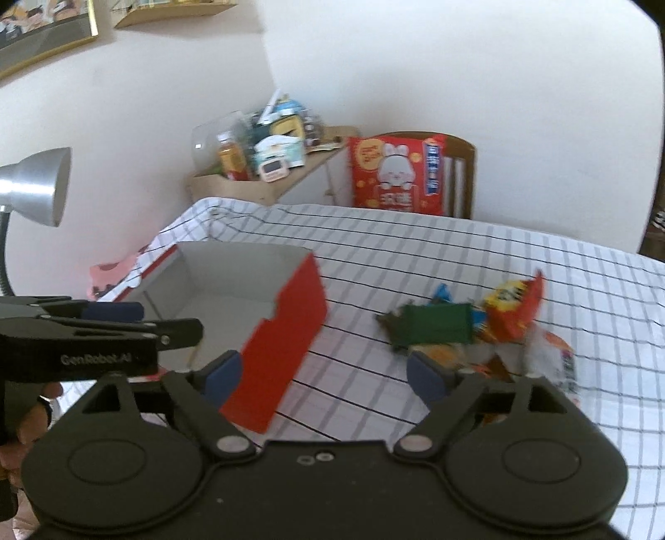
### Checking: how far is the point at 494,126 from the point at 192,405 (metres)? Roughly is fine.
1.19 meters

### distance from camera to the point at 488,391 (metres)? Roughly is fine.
0.08 meters

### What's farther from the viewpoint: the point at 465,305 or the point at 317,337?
the point at 317,337

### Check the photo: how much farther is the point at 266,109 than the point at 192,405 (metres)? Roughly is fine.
0.98 meters

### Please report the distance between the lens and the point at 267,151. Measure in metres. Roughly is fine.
0.90 meters

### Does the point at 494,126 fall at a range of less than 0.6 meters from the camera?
no

